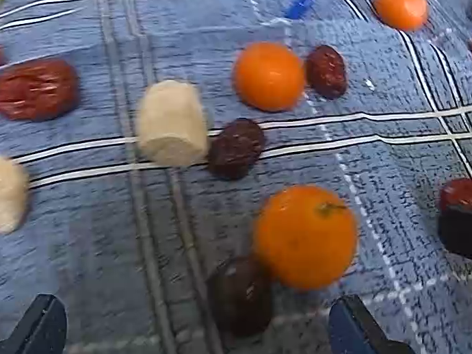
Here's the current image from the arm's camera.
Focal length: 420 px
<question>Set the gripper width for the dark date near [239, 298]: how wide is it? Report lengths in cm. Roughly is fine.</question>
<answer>Just about 2 cm.</answer>
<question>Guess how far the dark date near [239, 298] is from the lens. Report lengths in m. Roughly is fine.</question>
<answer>0.13 m.</answer>
